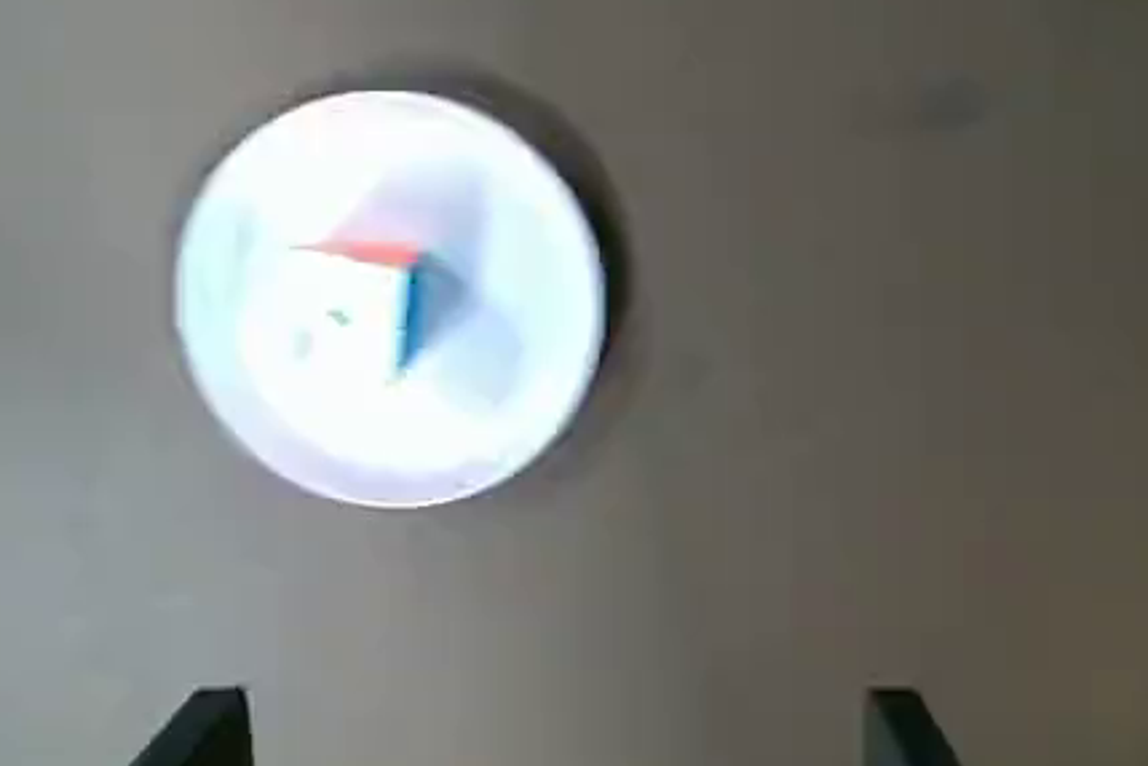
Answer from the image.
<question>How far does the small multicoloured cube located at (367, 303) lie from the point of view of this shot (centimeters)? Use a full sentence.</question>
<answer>In camera coordinates, the small multicoloured cube located at (367, 303) has a depth of 42.4 centimeters.</answer>
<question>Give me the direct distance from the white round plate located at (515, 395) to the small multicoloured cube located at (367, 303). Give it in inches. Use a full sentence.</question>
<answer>The Euclidean distance from the white round plate located at (515, 395) to the small multicoloured cube located at (367, 303) measures 3.3 inches.</answer>
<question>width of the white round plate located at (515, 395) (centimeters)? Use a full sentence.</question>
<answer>From the image, the width of the white round plate located at (515, 395) is estimated at 20.4 centimeters.</answer>
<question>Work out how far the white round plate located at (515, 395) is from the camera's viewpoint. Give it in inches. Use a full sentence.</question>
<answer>The white round plate located at (515, 395) has a depth from the camera of 18.6 inches.</answer>
